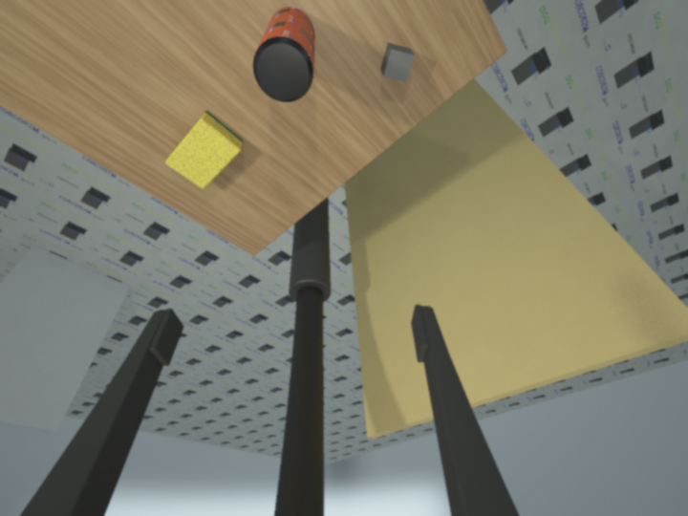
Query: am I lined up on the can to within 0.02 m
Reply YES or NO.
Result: NO
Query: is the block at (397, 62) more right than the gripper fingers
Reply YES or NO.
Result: YES
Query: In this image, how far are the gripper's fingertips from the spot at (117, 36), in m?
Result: Approximately 0.443 m
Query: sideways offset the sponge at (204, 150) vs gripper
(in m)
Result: Left: 0.169 m
